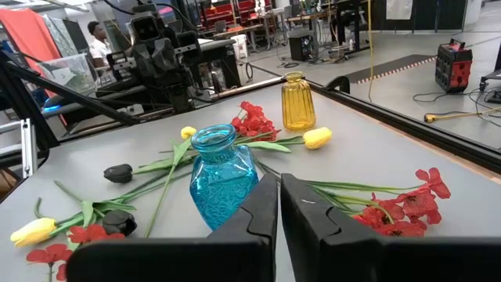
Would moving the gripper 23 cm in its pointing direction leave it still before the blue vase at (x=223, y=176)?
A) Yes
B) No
B) No
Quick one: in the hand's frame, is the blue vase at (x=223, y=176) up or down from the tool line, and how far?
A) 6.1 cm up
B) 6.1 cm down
B) 6.1 cm down
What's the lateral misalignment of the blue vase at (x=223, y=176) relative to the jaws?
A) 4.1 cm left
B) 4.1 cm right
A) 4.1 cm left
